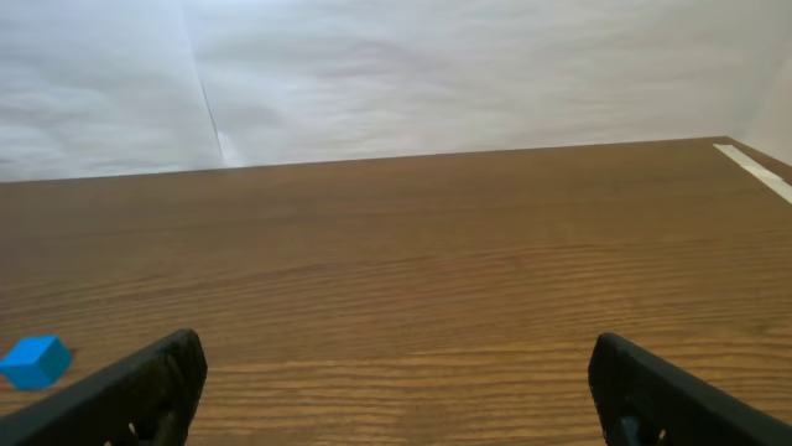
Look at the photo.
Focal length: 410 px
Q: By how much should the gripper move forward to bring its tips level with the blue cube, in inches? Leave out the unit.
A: 5.2
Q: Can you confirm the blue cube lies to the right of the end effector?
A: no
